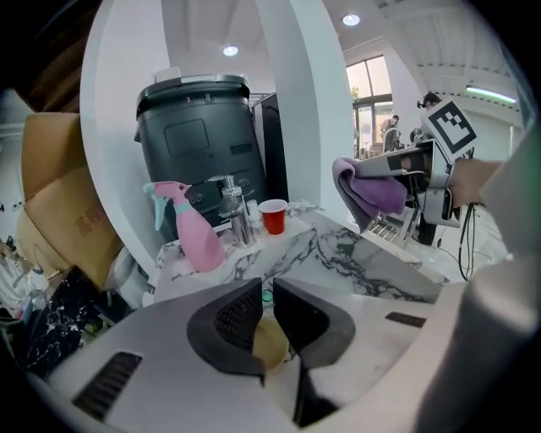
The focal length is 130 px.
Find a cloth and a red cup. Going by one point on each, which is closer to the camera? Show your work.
Cloth: pixel (372, 188), depth ≈ 15.3 cm
Red cup: pixel (273, 215), depth ≈ 30.2 cm
Compare the depths: 15.3 < 30.2
Closer: cloth
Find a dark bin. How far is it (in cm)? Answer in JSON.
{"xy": [203, 139], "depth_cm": 42.7}
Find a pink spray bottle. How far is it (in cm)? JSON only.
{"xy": [197, 235], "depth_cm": 22.2}
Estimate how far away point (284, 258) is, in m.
0.34
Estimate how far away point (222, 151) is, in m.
0.49
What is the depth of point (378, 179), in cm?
14.6
